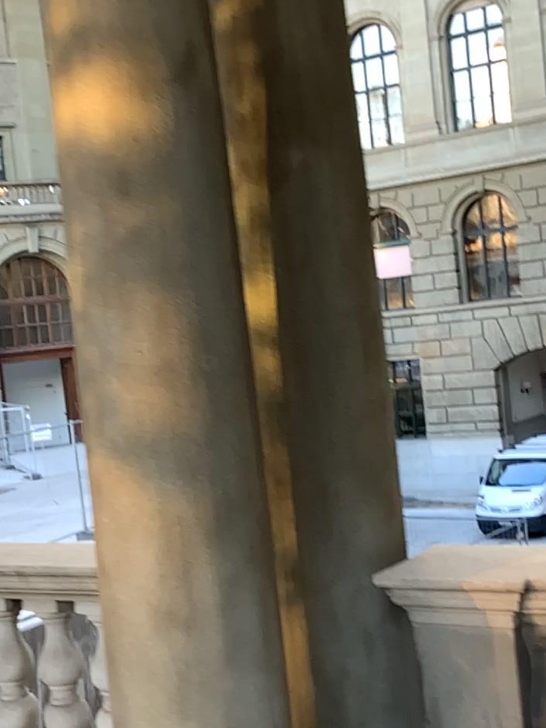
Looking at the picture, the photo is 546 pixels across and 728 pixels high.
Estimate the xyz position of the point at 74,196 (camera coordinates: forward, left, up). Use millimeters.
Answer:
(2669, 433, 365)

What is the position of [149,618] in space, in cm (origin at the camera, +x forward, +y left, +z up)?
(265, 27, -55)

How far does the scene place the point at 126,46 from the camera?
262cm

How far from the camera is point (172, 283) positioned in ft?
8.60

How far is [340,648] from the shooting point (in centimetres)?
320

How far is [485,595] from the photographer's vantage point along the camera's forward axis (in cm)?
297

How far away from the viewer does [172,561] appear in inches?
104

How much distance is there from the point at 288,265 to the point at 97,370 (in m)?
0.75

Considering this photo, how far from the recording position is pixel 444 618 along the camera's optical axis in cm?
304

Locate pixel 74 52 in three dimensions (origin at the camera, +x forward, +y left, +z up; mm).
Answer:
(2640, 428, 673)

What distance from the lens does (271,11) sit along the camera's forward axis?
10.5 feet

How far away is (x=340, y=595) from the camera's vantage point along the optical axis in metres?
3.20

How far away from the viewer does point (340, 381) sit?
3191 millimetres
